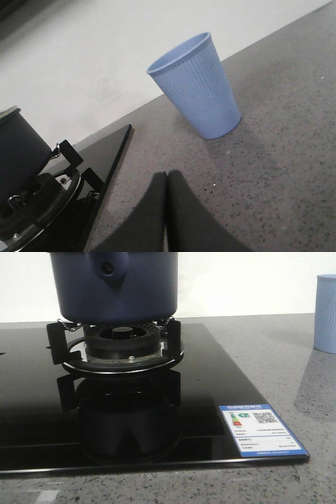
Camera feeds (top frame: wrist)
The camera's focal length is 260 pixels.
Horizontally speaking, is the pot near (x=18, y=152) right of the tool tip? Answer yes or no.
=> no
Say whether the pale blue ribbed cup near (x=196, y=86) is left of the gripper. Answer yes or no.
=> no
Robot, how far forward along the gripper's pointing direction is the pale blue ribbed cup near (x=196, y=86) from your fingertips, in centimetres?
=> 16.4 centimetres more.
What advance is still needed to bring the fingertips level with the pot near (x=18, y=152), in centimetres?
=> Around 20.3 centimetres forward.
